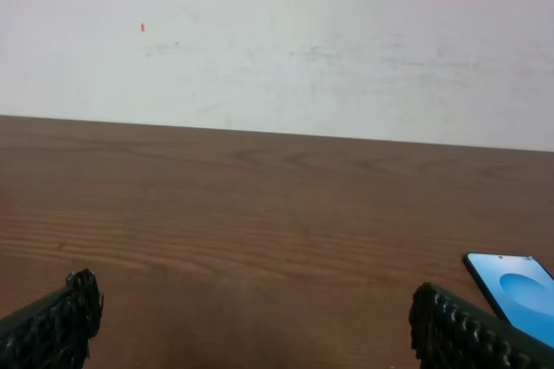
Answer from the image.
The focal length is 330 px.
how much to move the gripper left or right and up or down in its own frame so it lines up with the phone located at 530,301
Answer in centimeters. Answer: Aligning the claw with the phone located at 530,301 in gripper coordinates takes 25.0 centimeters to the right and 15.5 centimeters down.
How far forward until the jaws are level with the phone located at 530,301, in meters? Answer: Estimated 0.152 meters.
